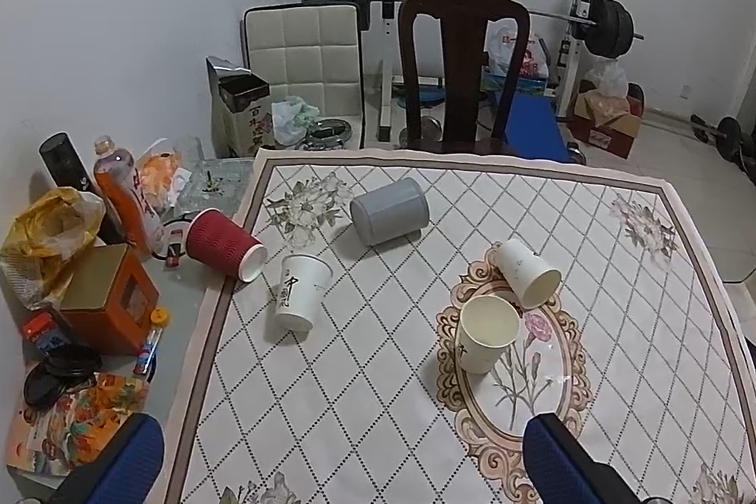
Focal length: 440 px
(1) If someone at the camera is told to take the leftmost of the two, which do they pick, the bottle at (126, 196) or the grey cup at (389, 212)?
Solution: The bottle.
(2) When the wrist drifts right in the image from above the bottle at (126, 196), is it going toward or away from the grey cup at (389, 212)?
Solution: Toward.
